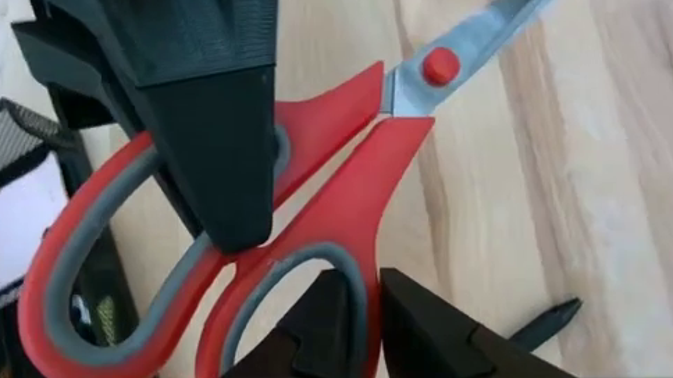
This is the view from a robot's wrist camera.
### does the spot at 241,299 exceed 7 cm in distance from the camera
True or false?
true

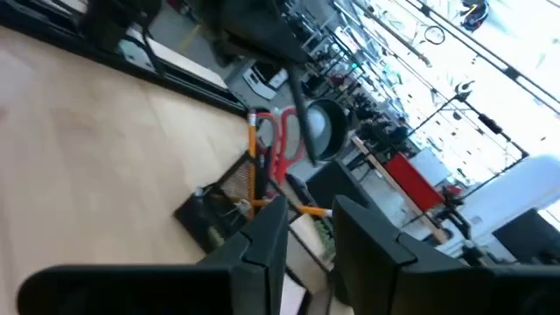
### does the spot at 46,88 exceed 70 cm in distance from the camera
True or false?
false

